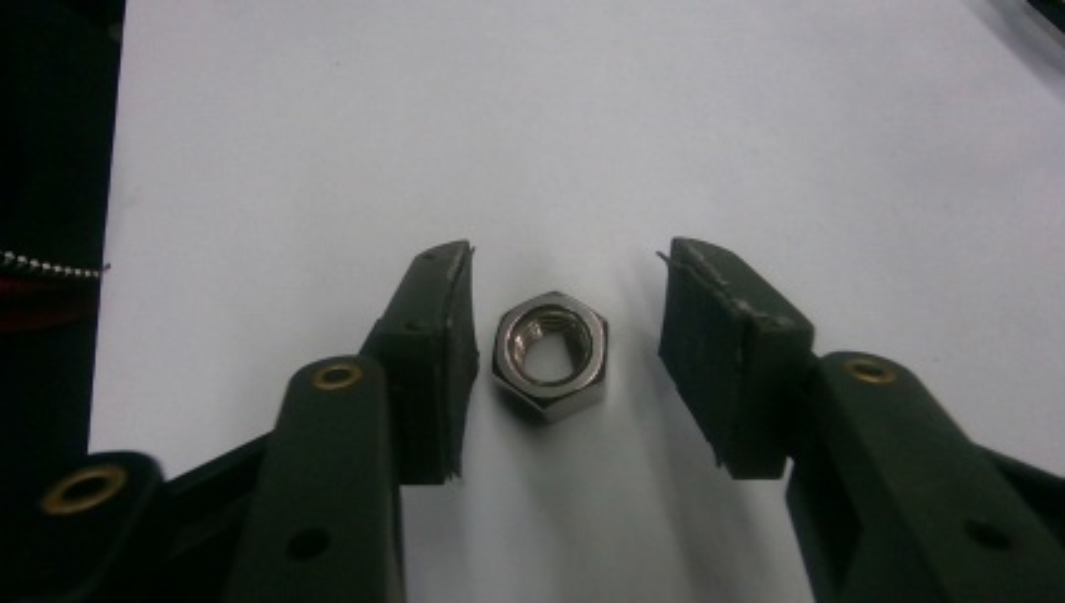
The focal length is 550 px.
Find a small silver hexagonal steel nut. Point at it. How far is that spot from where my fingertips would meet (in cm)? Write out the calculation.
Where the fingertips would meet: pixel (574, 333), depth ≈ 11.2 cm
Small silver hexagonal steel nut: pixel (553, 312), depth ≈ 10.4 cm
Ahead = object depth − fingertip depth = 10.4 − 11.2 = -0.8 cm
Right of the fingertips ≈ -0.5 cm
Down from the fingertips ≈ -0.4 cm
Straight-line distance = √(ahead² + right² + down²) = √((-0.8)² + (-0.5)² + (-0.4)²) = 1.0 cm
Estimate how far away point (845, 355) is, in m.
0.07
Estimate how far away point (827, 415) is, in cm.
6.4
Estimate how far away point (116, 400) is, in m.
0.12
